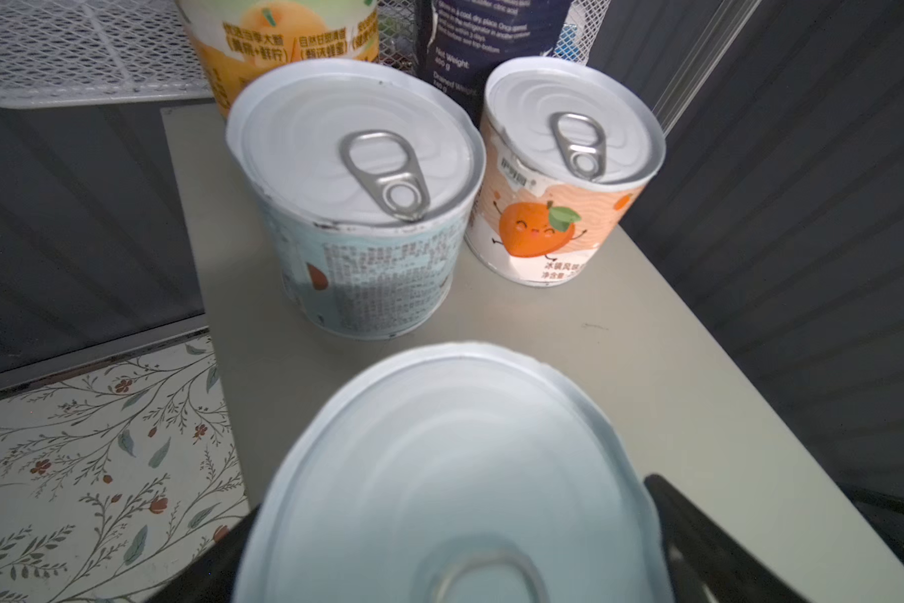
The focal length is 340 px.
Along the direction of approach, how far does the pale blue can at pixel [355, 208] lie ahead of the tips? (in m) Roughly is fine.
0.03 m
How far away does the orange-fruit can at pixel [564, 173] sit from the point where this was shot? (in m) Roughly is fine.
0.12 m
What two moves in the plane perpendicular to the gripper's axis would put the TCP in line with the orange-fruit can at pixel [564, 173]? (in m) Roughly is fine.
0.03 m right, then 0.07 m up
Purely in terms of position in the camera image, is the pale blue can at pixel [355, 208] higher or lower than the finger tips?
higher
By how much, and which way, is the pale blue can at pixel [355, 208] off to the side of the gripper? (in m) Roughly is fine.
0.03 m left
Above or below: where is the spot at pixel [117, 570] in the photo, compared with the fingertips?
below
